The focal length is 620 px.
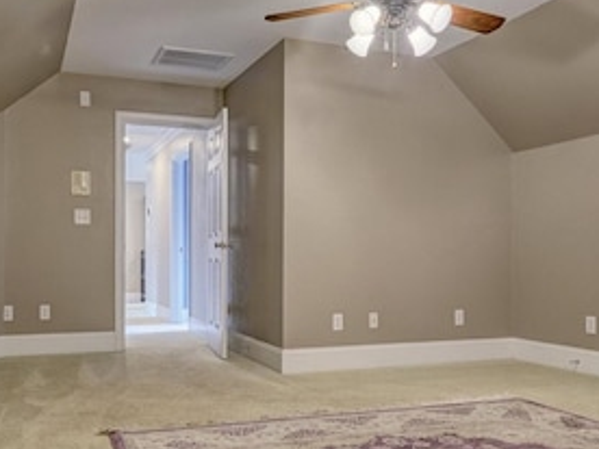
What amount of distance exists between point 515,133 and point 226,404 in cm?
337

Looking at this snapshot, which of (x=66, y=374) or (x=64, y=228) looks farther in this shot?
(x=64, y=228)

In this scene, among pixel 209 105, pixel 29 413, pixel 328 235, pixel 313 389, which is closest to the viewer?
pixel 29 413

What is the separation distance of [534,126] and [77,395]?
13.1 ft

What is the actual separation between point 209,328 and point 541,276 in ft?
10.3

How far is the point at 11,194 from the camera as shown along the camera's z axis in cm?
514

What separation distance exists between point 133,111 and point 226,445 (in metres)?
3.70

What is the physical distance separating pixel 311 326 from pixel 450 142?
1.96 meters

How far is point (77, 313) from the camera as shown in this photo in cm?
534

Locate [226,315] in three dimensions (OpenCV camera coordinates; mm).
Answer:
(-619, 772, 5137)

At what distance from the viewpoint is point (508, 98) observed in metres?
5.04

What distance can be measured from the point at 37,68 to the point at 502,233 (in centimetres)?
402

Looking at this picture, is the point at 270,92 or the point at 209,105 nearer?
the point at 270,92

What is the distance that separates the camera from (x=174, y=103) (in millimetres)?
5783

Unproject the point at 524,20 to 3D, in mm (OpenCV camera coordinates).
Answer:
(1482, -1345, 4312)

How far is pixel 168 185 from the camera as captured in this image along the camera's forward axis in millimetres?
8661

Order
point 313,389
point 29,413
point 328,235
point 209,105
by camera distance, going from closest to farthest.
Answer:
point 29,413 → point 313,389 → point 328,235 → point 209,105

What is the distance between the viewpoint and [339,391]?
396 cm

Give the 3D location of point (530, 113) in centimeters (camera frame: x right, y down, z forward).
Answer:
(180, -85, 504)

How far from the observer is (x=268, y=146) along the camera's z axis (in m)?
4.94

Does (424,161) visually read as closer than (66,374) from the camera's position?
No

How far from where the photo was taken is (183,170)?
813 centimetres

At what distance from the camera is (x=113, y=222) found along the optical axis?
5.48 meters
